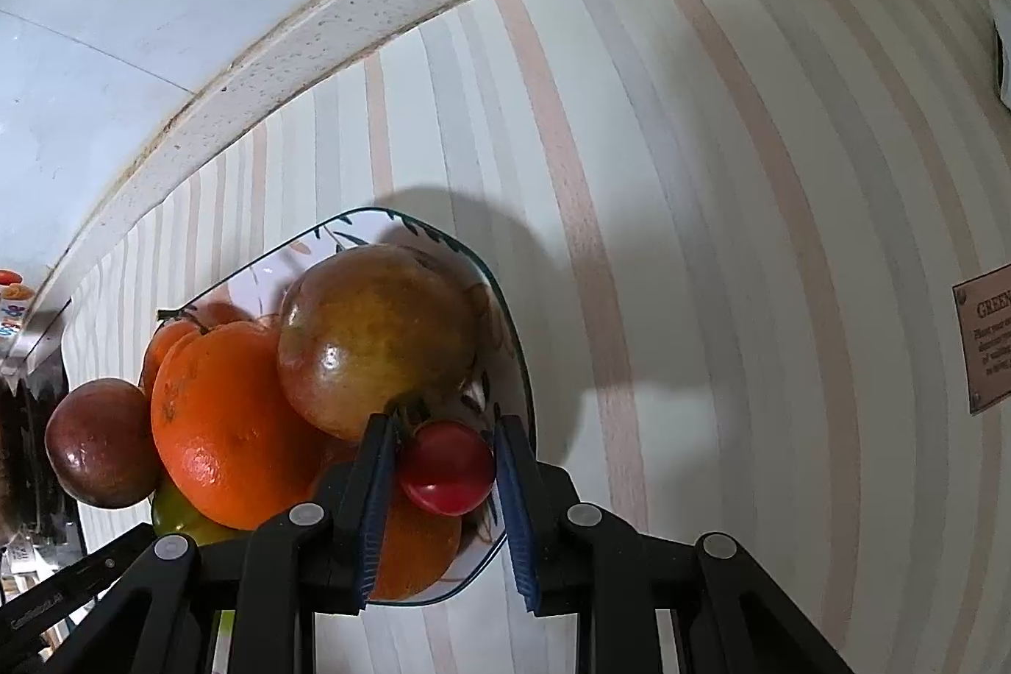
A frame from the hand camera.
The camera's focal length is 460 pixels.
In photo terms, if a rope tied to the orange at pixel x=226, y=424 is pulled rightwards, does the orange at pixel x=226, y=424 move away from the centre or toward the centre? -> Toward the centre.
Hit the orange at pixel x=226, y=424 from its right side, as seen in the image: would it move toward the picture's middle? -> No.
